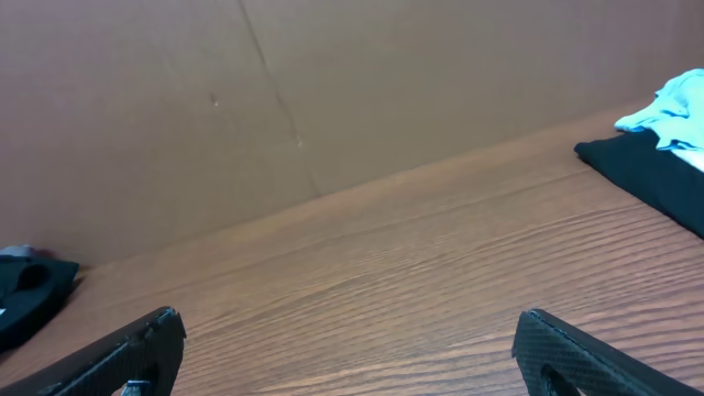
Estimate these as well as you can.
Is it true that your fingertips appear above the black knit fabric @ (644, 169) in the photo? no
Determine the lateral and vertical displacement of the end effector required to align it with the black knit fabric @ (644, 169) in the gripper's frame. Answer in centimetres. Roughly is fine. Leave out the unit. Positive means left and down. -33, 6
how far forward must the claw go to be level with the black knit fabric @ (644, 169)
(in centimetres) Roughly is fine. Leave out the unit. 30
